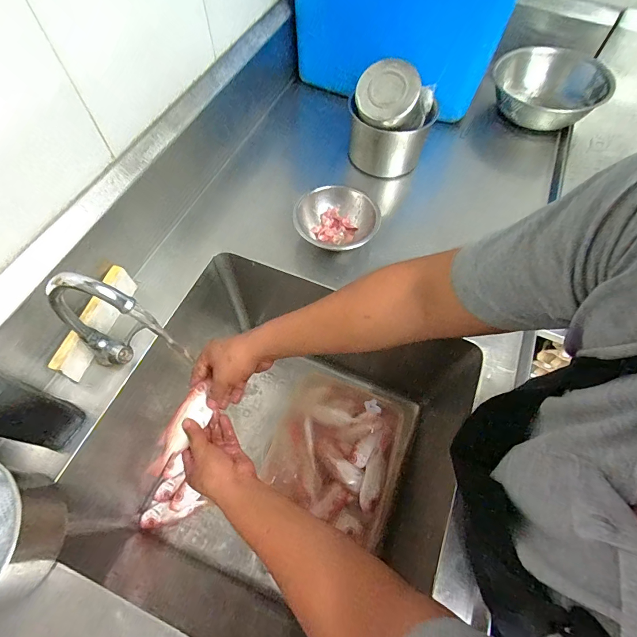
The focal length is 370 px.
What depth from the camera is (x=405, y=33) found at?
3.287 feet

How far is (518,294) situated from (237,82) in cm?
71.6

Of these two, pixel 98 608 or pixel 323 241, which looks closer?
pixel 98 608

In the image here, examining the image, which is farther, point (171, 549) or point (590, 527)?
point (171, 549)

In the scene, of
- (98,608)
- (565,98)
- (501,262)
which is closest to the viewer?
(501,262)

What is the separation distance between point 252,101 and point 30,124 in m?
0.45

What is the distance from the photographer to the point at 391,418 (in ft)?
2.67

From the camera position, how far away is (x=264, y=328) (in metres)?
0.47

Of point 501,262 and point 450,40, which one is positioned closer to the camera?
point 501,262

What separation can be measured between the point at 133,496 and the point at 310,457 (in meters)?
0.39

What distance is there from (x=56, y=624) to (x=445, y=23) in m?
1.36

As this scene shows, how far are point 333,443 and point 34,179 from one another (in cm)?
69.0

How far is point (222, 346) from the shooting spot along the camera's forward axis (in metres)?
0.50

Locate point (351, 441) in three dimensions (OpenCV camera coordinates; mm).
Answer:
(72, 267, 799)

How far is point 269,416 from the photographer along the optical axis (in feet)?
2.91

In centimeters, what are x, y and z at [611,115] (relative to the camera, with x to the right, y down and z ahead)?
(69.1, -47.8, 86.6)

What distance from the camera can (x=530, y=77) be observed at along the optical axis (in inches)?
36.13

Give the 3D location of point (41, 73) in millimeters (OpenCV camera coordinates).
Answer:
(-332, -294, 441)

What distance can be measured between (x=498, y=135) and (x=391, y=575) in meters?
0.91

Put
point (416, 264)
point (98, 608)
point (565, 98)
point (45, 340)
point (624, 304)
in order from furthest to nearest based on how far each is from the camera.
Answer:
point (565, 98)
point (45, 340)
point (98, 608)
point (416, 264)
point (624, 304)

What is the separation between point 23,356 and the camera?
1.683 feet

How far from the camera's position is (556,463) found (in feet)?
0.91

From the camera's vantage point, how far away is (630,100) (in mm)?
1006
